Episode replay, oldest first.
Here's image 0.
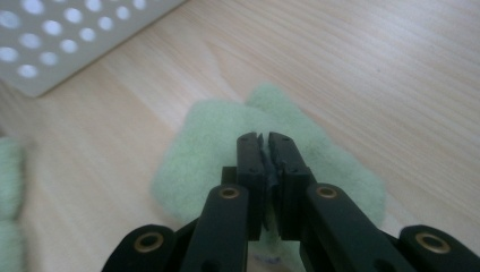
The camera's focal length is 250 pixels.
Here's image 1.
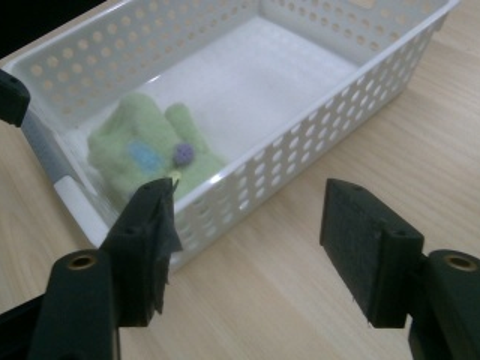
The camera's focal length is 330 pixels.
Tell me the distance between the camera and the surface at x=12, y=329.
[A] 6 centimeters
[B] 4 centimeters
[A] 6 centimeters

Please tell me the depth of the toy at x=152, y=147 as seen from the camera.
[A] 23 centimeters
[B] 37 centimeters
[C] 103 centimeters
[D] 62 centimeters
[A] 23 centimeters

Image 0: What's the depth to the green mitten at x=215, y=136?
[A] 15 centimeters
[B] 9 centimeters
[A] 15 centimeters

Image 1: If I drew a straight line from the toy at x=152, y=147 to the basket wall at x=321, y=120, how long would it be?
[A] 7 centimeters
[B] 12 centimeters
[B] 12 centimeters

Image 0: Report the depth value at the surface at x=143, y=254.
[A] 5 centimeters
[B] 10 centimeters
[A] 5 centimeters

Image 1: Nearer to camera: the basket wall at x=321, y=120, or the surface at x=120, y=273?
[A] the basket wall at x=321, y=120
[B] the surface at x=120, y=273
[B] the surface at x=120, y=273

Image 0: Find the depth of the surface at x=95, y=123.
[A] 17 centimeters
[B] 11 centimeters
[A] 17 centimeters

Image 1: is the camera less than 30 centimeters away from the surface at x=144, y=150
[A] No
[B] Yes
[B] Yes

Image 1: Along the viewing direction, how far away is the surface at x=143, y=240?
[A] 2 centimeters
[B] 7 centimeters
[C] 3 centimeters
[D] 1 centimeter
[B] 7 centimeters

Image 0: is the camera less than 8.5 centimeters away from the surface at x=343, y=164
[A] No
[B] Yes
[A] No

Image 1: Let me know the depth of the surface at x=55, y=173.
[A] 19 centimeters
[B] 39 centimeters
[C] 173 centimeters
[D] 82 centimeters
[A] 19 centimeters

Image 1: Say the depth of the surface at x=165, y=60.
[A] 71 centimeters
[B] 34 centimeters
[B] 34 centimeters

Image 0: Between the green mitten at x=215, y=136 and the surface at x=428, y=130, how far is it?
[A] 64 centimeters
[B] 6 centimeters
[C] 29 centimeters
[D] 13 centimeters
[D] 13 centimeters

